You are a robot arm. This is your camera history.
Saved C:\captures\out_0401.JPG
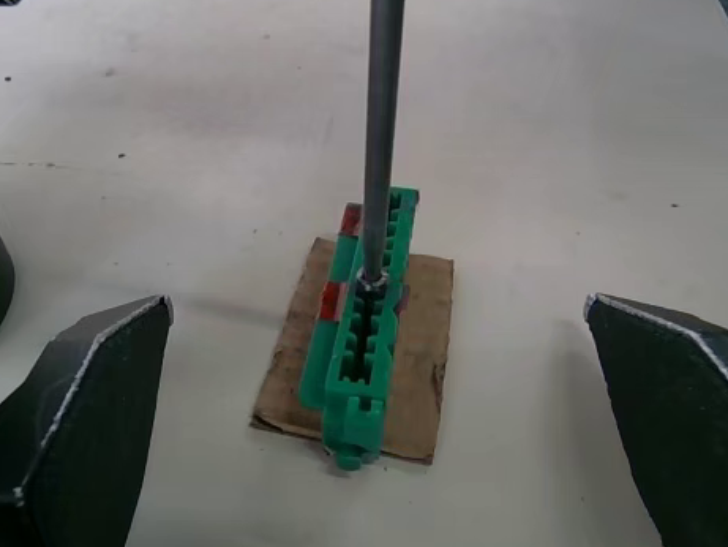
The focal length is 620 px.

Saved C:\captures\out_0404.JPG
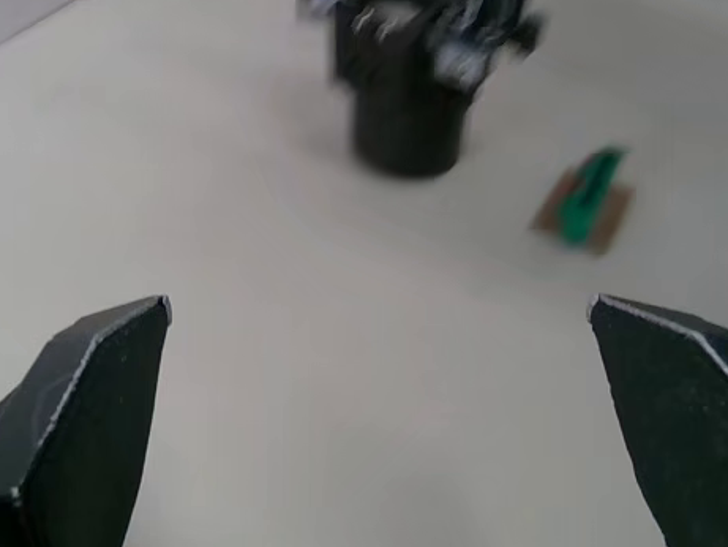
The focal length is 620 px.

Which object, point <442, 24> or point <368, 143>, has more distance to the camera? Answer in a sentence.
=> For point <442, 24> versus point <368, 143>, the deeper object is point <368, 143>.
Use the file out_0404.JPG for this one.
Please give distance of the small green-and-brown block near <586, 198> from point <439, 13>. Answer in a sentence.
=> As the crow flies, the small green-and-brown block near <586, 198> to point <439, 13> is 8.3 centimetres.
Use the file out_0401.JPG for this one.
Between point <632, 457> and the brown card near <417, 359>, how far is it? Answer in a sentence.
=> Taking depth into account, the brown card near <417, 359> and point <632, 457> are 3.6 centimetres apart.
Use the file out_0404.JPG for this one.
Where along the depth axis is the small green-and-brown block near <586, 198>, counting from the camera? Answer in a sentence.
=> Along the camera's viewing axis, the small green-and-brown block near <586, 198> is 22.7 centimetres out.
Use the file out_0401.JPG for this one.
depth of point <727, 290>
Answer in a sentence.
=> The distance from the camera to point <727, 290> comes out to 12.1 centimetres.
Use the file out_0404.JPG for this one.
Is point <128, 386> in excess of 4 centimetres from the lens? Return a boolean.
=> True
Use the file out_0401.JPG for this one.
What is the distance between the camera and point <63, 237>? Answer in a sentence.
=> The distance from the camera to point <63, 237> is 12.2 centimetres.
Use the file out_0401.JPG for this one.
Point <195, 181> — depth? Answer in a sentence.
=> The z-distance from the camera to point <195, 181> is 13.5 centimetres.
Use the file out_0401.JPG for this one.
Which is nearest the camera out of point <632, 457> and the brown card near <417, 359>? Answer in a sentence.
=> Comparing point <632, 457> and the brown card near <417, 359>, the smaller distance from the camera belongs to point <632, 457>.
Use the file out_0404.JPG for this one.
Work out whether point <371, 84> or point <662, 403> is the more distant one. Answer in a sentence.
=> Between point <371, 84> and point <662, 403>, the one lying at greater depth is point <371, 84>.
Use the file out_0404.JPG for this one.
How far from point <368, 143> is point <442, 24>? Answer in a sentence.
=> From point <442, 24> to point <368, 143> it is 5.5 centimetres.
